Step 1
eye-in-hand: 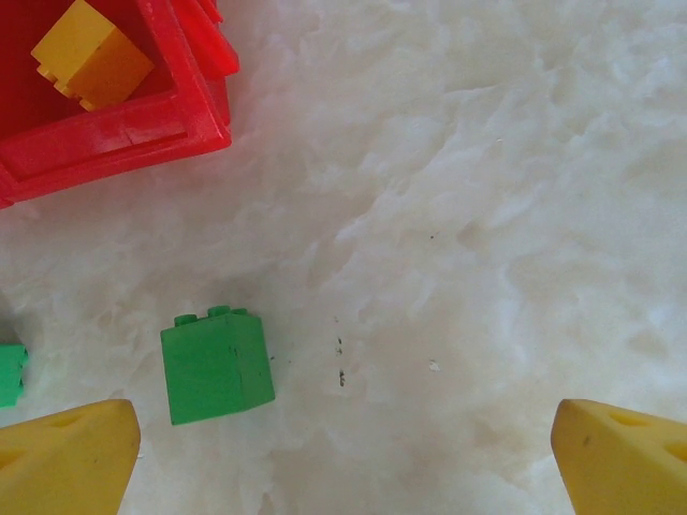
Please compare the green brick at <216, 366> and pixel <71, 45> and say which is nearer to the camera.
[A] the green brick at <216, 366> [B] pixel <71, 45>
A
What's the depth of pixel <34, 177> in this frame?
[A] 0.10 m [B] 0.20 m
B
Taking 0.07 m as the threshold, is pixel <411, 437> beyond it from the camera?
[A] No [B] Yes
B
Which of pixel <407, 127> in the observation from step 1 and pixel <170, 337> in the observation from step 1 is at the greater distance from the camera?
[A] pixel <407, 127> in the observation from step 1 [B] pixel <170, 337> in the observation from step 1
A
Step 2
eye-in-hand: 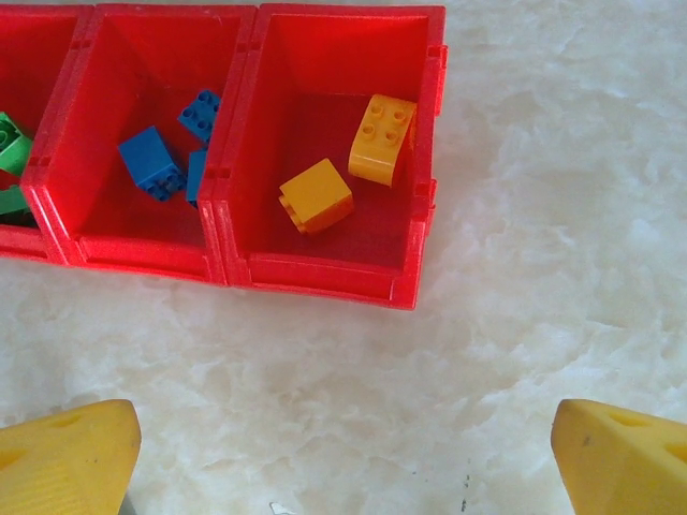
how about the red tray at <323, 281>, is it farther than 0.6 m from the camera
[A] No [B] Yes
A
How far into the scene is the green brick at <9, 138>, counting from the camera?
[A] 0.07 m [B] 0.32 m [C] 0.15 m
B
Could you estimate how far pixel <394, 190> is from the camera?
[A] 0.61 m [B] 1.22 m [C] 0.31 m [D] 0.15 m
C
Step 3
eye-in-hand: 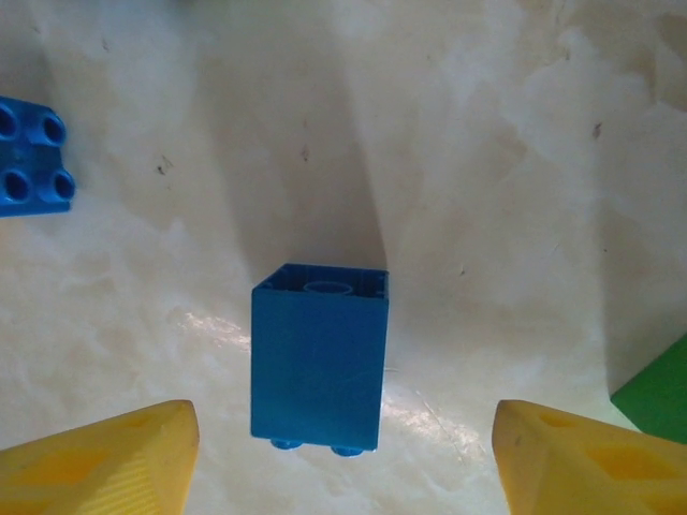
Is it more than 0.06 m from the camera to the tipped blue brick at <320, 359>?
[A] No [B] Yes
B
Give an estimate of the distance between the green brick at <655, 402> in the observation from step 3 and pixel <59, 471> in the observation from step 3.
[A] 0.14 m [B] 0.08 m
A
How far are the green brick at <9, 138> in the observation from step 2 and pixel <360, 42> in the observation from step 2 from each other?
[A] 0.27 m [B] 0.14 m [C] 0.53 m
A
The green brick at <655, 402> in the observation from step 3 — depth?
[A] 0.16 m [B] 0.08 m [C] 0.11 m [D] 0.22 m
C
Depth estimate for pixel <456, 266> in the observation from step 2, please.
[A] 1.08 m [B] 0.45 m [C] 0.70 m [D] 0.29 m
D
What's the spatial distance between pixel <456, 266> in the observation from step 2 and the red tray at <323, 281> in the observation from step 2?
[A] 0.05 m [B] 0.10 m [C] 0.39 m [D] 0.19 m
B
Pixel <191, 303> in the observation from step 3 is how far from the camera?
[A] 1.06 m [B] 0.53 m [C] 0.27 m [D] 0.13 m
D
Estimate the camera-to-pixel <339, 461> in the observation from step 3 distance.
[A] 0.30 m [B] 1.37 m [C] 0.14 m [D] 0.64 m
C
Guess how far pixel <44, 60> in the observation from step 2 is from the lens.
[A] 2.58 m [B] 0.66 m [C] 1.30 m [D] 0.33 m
D
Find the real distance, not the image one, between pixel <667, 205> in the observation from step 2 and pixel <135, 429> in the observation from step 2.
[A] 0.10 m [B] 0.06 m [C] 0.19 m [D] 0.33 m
D
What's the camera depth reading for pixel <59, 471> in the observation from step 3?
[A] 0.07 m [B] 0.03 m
A
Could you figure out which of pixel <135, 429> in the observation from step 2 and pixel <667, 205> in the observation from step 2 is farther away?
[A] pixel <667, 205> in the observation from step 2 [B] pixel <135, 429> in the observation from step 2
A
